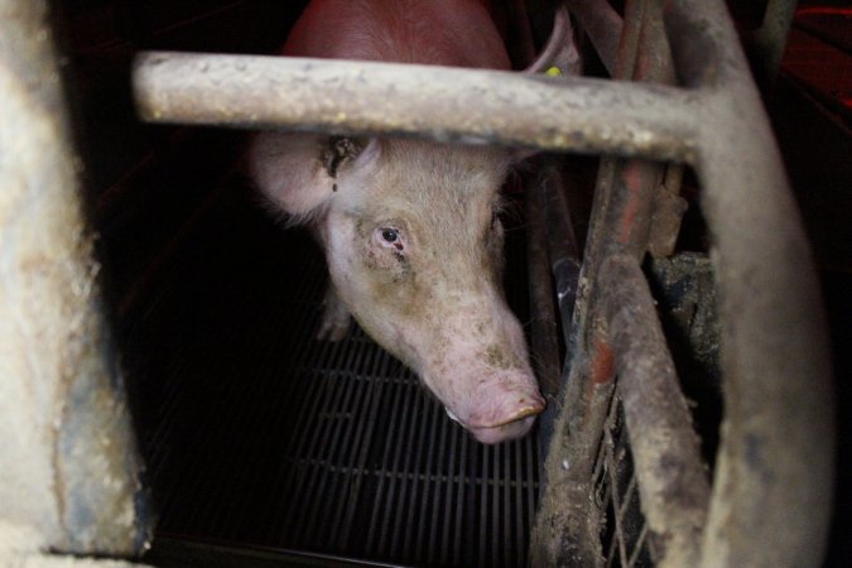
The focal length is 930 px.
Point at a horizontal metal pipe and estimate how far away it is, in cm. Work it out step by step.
Position in the image: (415, 102)
Endpoints: (133, 82), (693, 123)
Span in pixels = √((693 − 133)² + (123 − 82)²) = 561 px
Physical span ≈ 36.0 cm
Depth = focal length × physical span / span in pixels = 930 × 36.0 / 561 = 59.7 cm
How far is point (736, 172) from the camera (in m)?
0.574
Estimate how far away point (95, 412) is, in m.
0.620
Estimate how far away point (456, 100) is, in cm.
59.6
